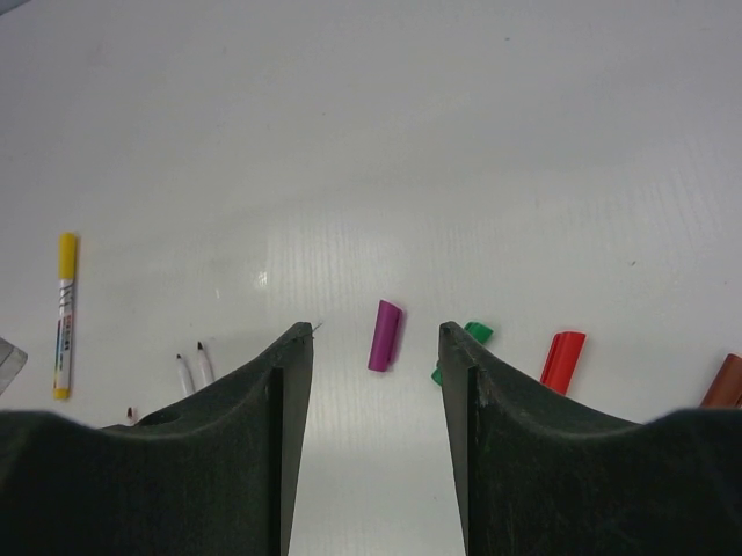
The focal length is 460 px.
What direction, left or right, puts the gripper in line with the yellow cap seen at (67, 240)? Left
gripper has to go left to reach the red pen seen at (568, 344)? No
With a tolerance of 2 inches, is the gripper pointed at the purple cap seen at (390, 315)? No
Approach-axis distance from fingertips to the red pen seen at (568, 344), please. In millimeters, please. 39 millimeters
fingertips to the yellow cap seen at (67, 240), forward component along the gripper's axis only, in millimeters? 194 millimeters
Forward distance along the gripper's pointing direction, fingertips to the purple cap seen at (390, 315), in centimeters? 7.3 centimeters
